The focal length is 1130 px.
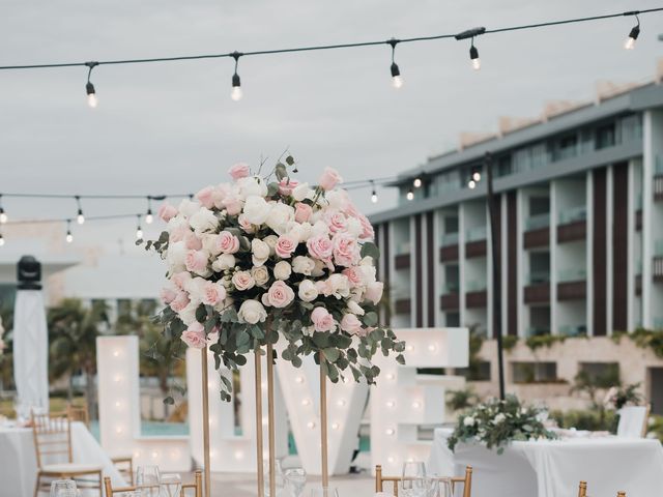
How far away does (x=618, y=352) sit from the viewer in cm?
2852

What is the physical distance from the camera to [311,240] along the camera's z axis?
3461 mm

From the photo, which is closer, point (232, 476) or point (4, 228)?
point (232, 476)

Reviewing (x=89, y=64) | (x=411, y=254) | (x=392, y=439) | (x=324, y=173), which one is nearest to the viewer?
(x=324, y=173)

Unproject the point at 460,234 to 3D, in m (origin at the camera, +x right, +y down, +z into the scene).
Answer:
(4.43, -0.48, 38.78)

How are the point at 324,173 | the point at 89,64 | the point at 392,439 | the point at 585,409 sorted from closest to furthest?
1. the point at 324,173
2. the point at 89,64
3. the point at 392,439
4. the point at 585,409

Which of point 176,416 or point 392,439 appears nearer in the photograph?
point 392,439

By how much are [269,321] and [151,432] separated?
22.0m

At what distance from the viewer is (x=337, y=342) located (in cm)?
361

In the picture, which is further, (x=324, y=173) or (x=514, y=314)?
(x=514, y=314)

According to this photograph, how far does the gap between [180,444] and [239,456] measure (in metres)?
0.74

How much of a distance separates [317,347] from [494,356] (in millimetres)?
32003

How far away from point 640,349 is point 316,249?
25.5 metres

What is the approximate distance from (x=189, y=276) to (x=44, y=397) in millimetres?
8947

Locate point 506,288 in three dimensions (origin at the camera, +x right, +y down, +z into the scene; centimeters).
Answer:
(558, 128, 3609)

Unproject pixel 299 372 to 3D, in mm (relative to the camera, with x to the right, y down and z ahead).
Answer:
(-333, 1305, 11891)

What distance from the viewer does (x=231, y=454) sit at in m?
12.2

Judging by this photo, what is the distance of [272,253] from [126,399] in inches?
355

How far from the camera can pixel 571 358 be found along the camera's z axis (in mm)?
30812

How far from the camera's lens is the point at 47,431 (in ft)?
32.9

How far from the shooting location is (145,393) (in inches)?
1300

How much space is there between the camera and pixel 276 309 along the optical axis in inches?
140

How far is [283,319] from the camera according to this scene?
141 inches
